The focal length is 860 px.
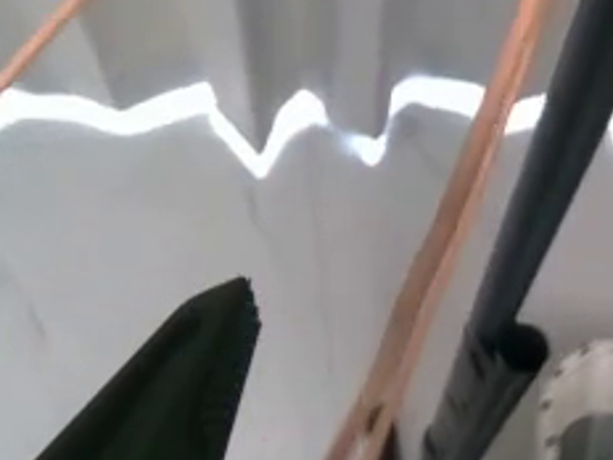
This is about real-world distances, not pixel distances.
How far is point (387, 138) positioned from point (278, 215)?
0.686ft

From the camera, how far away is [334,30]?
119.2 centimetres

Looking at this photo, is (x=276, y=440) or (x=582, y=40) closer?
(x=582, y=40)

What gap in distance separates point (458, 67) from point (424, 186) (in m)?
0.185

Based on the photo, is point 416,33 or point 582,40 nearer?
point 582,40

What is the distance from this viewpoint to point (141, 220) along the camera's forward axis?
1290 millimetres

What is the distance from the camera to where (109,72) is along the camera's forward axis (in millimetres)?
1279

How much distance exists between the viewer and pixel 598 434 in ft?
2.822

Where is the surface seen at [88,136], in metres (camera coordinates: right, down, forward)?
(-0.299, -0.129, 1.351)

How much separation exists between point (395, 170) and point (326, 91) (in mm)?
152

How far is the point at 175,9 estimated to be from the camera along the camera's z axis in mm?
1190

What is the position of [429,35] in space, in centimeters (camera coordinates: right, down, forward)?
(17.5, -27.2, 122.8)

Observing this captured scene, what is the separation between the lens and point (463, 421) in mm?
460

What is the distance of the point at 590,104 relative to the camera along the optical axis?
0.229 m

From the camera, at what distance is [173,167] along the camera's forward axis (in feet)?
4.358

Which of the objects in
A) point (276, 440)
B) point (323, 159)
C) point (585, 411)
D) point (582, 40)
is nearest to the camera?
point (582, 40)

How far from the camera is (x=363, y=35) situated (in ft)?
3.824

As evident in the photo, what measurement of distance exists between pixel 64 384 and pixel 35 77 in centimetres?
42.6

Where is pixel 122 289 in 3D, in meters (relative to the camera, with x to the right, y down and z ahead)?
(-0.239, 0.083, 1.242)

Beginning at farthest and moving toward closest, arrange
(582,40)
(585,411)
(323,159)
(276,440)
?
(323,159), (276,440), (585,411), (582,40)

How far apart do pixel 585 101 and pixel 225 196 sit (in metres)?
1.092

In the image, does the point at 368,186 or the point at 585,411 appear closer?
the point at 585,411

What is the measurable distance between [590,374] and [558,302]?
49.7 centimetres
